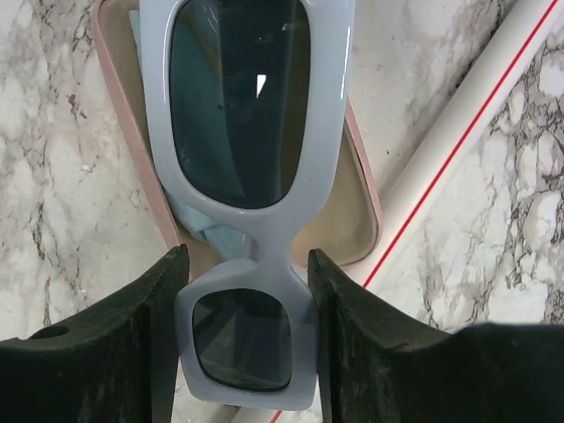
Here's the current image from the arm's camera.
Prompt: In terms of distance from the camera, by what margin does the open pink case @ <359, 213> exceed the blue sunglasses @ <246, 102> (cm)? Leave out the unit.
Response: 10.2

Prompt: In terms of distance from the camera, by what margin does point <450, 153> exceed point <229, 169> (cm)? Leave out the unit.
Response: 11.8

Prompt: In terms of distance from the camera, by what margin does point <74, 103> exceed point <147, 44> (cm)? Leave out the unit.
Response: 12.3

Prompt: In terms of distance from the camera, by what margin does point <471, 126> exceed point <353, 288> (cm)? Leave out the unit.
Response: 11.2

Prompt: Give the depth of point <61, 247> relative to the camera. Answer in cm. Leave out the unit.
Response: 20.8

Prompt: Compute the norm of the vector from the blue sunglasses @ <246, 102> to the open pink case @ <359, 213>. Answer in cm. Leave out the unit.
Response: 11.5

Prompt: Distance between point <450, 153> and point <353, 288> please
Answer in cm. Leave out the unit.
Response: 14.2

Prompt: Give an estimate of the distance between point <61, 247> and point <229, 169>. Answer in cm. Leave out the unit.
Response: 15.7

